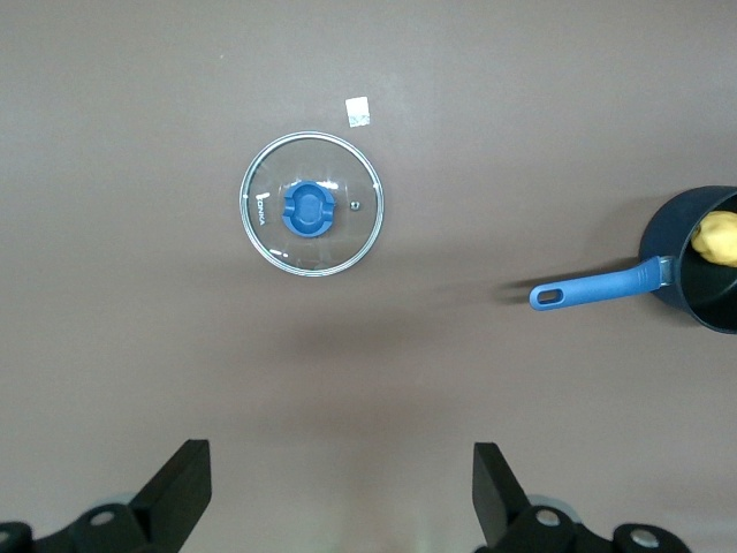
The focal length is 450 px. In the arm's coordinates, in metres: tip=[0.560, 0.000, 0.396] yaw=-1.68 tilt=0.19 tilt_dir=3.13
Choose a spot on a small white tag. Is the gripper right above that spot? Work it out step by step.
Small white tag: pixel (358, 111)
Where the gripper would land: (357, 243)
Offset right in the picture ≈ 0.005 m
Offset up in the picture ≈ 0.153 m
Picture right, in the arm's axes = (cos(yaw), sin(yaw)) = (cos(-1.68), sin(-1.68)) = (-0.109, -0.994)
Picture up, in the arm's axes = (-sin(yaw), cos(yaw)) = (0.994, -0.109)
Move = offset right · picture right + offset up · picture up = 0.005 · (-0.109, -0.994) + 0.153 · (0.994, -0.109) = (0.152, -0.022) m
Goal = tip + move = (0.560, 0.000) + (0.152, -0.022) = (0.712, -0.022) m
Distance to move = √(0.152² + (-0.022)²) = 0.154 m
Lined up (within 0.02 m)? 0.154 ≥ 0.02, so no
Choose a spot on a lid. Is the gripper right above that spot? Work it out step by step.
Lid: pixel (311, 204)
Where the gripper would land: (357, 243)
Offset right in the picture ≈ -0.049 m
Offset up in the picture ≈ 0.053 m
Picture right, in the arm's axes = (cos(yaw), sin(yaw)) = (cos(-1.68), sin(-1.68)) = (-0.109, -0.994)
Picture up, in the arm's axes = (-sin(yaw), cos(yaw)) = (0.994, -0.109)
Move = offset right · picture right + offset up · picture up = -0.049 · (-0.109, -0.994) + 0.053 · (0.994, -0.109) = (0.058, 0.043) m
Goal = tip + move = (0.560, 0.000) + (0.058, 0.043) = (0.618, 0.043) m
Distance to move = √(0.058² + 0.043²) = 0.072 m
Lined up (within 0.02 m)? 0.072 ≥ 0.02, so no
